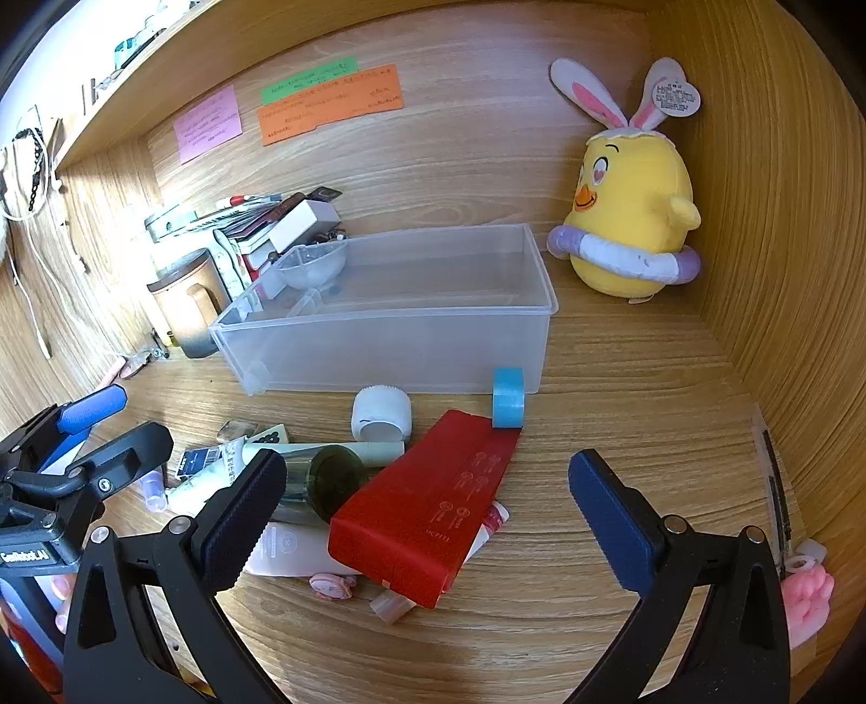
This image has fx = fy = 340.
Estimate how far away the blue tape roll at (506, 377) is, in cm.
20.1
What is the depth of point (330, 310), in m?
0.369
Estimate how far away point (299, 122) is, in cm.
34.0
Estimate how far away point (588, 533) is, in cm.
14.6
